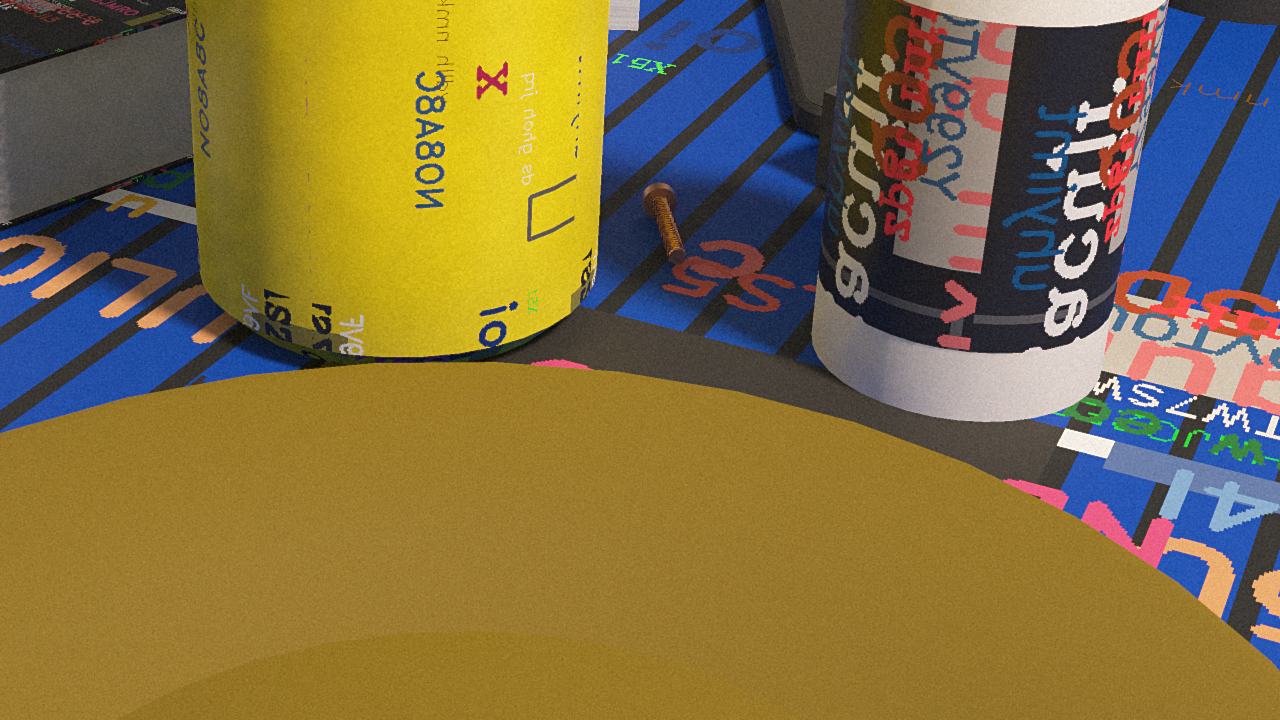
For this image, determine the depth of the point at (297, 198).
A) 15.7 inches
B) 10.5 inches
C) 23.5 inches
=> A
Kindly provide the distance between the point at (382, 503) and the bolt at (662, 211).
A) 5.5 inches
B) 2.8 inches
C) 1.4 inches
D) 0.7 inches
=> A
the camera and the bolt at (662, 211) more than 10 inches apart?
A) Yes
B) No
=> A
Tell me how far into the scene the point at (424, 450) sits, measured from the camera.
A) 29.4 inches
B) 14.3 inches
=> B
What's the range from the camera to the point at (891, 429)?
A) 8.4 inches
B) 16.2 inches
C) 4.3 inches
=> B
